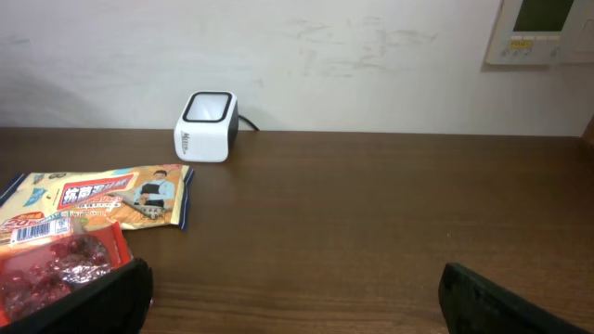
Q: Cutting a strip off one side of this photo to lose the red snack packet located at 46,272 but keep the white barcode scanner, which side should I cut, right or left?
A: Left.
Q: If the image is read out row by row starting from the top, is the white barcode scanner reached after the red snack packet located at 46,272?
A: No.
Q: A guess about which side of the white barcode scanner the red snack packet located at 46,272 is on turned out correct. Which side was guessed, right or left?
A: Left.
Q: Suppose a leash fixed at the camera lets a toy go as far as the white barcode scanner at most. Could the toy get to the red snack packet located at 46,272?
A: Yes.
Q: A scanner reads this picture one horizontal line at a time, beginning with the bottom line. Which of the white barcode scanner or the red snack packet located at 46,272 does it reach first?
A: The red snack packet.
